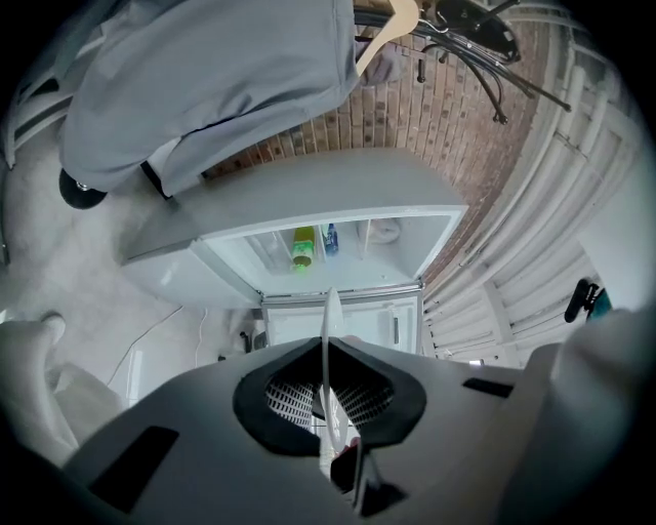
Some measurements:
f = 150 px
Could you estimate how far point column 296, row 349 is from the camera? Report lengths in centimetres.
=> The camera is 9.0 cm from point column 296, row 349.
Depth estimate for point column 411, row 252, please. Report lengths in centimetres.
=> I'd say 65.8 cm.
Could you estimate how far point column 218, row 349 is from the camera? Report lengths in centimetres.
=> Looks like 110.0 cm.
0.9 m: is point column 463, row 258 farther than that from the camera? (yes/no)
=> yes
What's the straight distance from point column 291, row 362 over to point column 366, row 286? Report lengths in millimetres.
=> Somewhere around 685 mm.
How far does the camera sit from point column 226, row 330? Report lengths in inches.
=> Roughly 48.6 in from the viewpoint.
